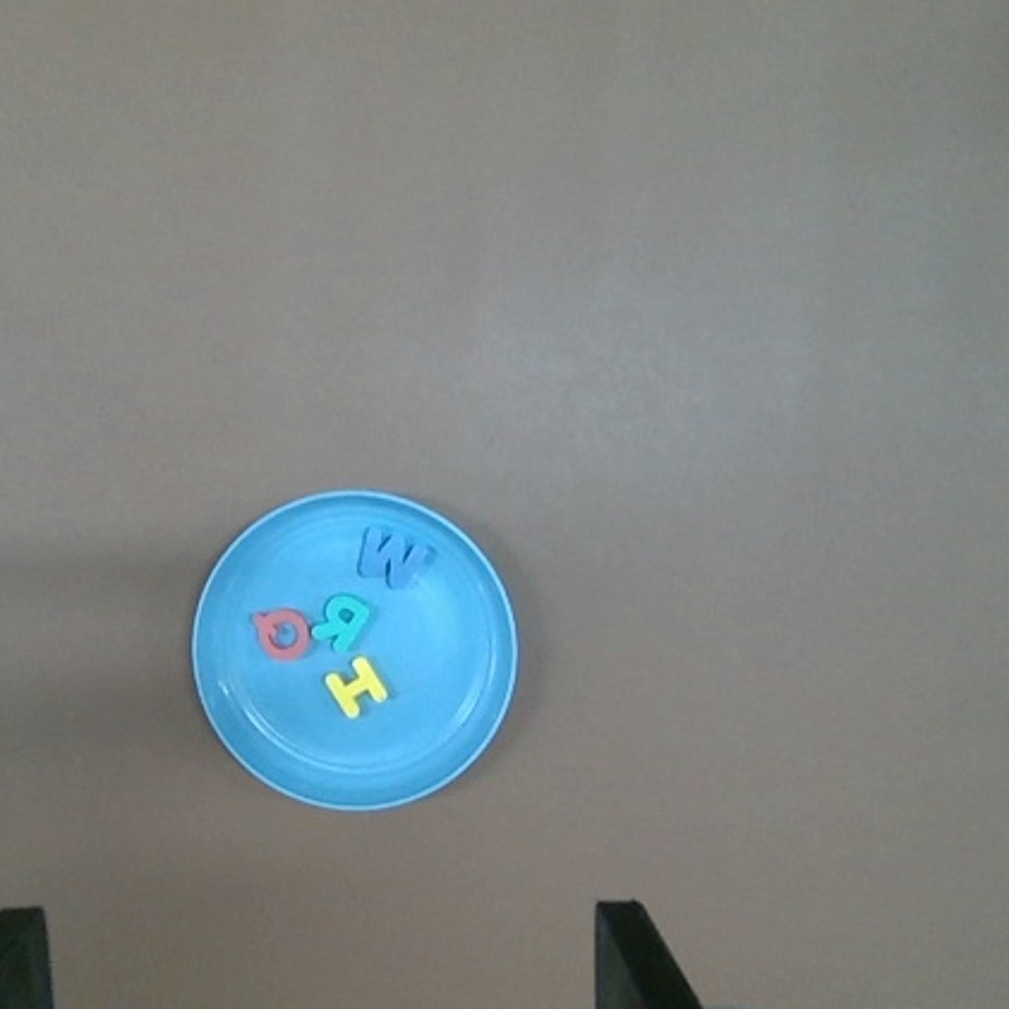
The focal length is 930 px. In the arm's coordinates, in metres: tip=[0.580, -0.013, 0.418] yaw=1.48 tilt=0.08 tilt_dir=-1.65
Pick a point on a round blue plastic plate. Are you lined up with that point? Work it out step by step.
Round blue plastic plate: pixel (358, 648)
Going straight down, the gripper lands at: (413, 596)
Error right in the image ≈ -0.035 m
Error up in the image ≈ -0.032 m
Image right, in the arm's axes = (cos(yaw), sin(yaw)) = (cos(1.48), sin(1.48)) = (0.091, 0.996)
Image up, in the arm's axes = (-sin(yaw), cos(yaw)) = (-0.996, 0.091)
Move = error right × image right + error up × image up = -0.035 × (0.091, 0.996) + (-0.032) × (-0.996, 0.091) = (0.029, -0.038) m
Target = tip + move = (0.580, -0.013) + (0.029, -0.038) = (0.609, -0.051) m
Length of the move = √(0.029² + (-0.038)²) = 0.048 m
Lined up (within 0.02 m)? 0.048 ≥ 0.02, so no
